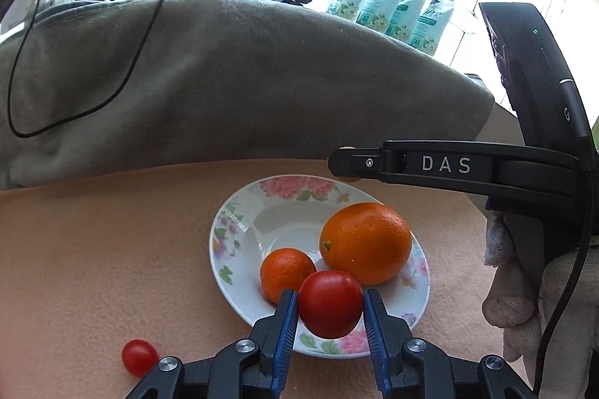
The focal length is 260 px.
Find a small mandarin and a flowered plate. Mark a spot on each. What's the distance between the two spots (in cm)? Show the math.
Small mandarin: pixel (285, 272), depth ~ 16.0 cm
Flowered plate: pixel (239, 223), depth ~ 19.8 cm
Offset in the image plane ~ 5.5 cm
Depth offset = 19.8 - 16.0 = 3.8 cm
Straight-line distance = sqrt(offset in the image plane**2 + depth offset**2) = sqrt(5.5**2 + 3.8**2) = 6.7 cm
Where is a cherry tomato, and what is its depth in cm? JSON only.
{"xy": [139, 357], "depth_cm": 10.5}
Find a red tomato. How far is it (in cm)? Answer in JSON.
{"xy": [331, 304], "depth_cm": 10.7}
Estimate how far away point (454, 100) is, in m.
0.32
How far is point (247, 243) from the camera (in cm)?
19.5
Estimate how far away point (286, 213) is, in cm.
23.7
